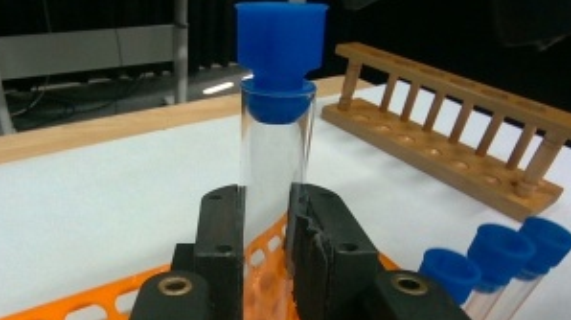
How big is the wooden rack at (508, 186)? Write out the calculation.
Real span ≈ 21.7 cm
Edge pixels: (340, 98), (549, 168)
Apparent span = √((549 − 340)² + (168 − 98)²) = 220 px
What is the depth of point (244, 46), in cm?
6.6
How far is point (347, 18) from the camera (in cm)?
141.2
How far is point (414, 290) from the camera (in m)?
0.07
